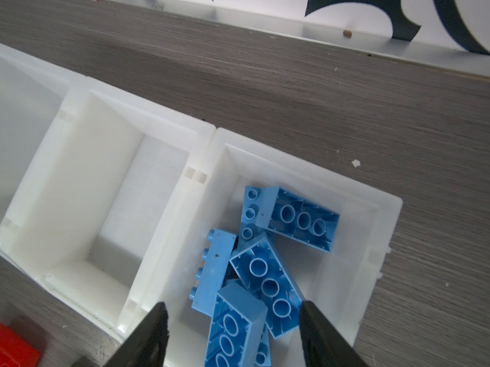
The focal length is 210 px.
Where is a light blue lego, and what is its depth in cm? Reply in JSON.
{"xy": [239, 315], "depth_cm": 14.3}
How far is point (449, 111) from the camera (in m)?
0.20
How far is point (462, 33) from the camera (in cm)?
21.5
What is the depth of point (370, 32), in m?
0.24
